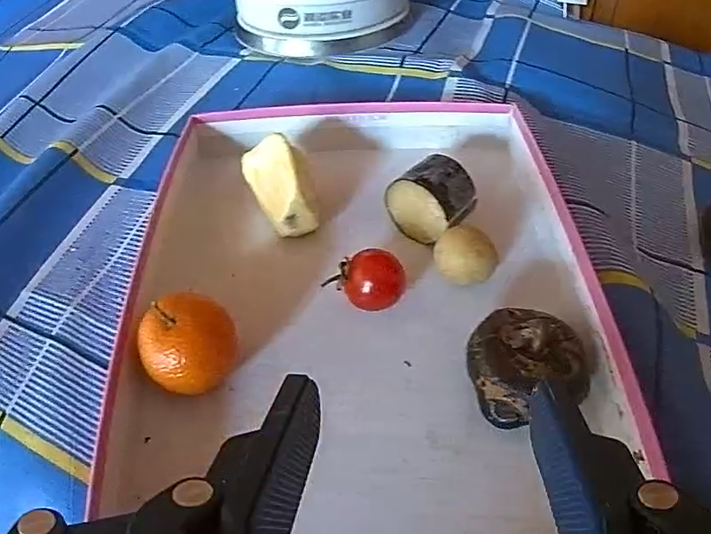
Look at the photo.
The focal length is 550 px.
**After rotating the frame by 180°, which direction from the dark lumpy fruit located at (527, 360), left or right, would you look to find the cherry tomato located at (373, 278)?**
right

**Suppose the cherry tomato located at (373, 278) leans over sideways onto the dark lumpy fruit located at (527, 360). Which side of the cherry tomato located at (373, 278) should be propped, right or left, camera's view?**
right

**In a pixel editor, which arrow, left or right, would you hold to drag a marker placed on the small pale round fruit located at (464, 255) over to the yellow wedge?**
left

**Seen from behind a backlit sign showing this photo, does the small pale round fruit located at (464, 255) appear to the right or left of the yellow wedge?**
left

